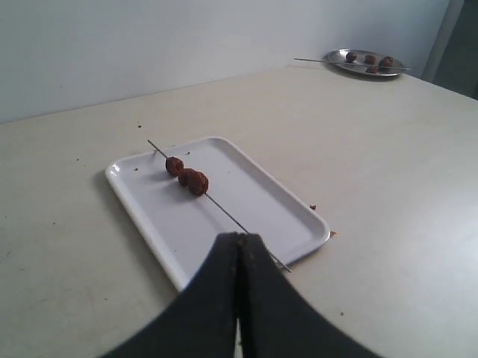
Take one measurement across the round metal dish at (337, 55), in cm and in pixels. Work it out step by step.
Actual size: about 19.9 cm
Edges: (327, 53), (402, 71)
Size in pixels = sqrt((402 - 327)^2 + (71 - 53)^2) = 77 px
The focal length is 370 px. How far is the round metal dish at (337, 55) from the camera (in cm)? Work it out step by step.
Depth = focal length * actual size / size in pixels = 370 * 19.9 / 77 = 95.6 cm
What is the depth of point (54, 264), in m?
0.371
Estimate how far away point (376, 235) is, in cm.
44.3
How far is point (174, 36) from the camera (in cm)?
69.9
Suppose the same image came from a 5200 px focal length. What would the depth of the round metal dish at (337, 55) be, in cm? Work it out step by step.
Depth = focal length * actual size / size in pixels = 5200 * 19.9 / 77 = 1343.9 cm
